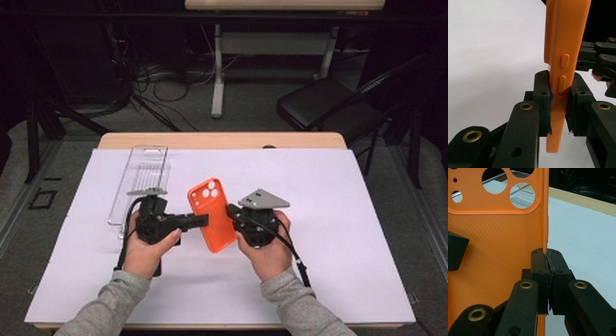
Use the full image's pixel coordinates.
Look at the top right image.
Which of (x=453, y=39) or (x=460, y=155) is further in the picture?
(x=453, y=39)

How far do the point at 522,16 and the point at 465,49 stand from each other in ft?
0.697

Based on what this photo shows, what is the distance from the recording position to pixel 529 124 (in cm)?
6.4

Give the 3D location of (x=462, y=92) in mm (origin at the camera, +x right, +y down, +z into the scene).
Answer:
(-92, 12, 214)

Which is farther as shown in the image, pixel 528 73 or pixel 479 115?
pixel 528 73

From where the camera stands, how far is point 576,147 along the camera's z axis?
10.30 inches

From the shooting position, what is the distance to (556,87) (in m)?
0.093

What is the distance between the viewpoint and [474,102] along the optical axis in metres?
0.215

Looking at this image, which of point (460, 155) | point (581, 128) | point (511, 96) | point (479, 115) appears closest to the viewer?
point (460, 155)

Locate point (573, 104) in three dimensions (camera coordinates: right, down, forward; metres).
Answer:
(0.023, 0.011, 0.082)

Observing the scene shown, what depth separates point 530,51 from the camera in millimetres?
345

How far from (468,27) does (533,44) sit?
14.4 cm

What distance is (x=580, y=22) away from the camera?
0.069 metres

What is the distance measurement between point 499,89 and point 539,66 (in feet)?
0.384

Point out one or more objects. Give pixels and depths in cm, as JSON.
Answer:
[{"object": "case", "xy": [563, 45], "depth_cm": 7.7}]

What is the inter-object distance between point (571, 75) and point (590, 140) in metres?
0.036

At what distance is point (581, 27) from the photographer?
71 mm

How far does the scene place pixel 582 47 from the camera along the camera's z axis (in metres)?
0.144
